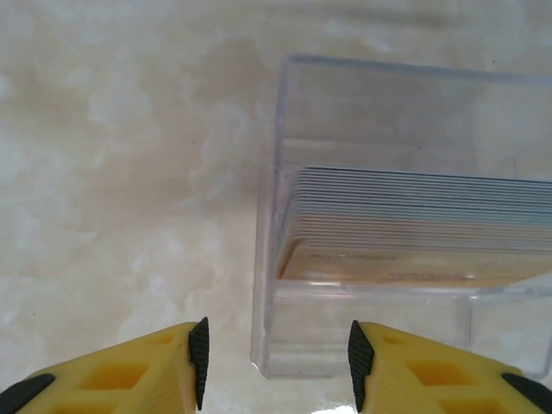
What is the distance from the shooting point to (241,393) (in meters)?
0.16

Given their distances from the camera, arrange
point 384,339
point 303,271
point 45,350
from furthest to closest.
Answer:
1. point 45,350
2. point 303,271
3. point 384,339

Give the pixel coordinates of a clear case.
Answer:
(379,103)

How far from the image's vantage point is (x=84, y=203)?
150 millimetres

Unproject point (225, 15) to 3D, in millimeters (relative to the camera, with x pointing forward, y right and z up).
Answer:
(154, -23, 89)

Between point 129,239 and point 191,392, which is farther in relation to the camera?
point 129,239

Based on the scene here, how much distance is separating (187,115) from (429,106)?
115mm

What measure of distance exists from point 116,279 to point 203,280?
0.04 meters

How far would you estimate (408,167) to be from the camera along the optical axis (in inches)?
6.38

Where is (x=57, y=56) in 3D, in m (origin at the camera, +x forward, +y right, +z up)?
(0.149, -0.097, 0.068)

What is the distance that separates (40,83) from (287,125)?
0.11 m

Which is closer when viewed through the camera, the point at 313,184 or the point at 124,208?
the point at 313,184

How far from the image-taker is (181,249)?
0.504ft

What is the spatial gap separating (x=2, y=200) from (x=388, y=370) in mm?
168

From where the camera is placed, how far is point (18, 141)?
0.484ft

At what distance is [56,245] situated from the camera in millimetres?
149

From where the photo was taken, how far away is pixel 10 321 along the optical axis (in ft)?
0.48

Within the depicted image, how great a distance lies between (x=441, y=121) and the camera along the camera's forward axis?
16.3 cm

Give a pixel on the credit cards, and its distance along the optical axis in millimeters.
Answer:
(414, 224), 89 millimeters
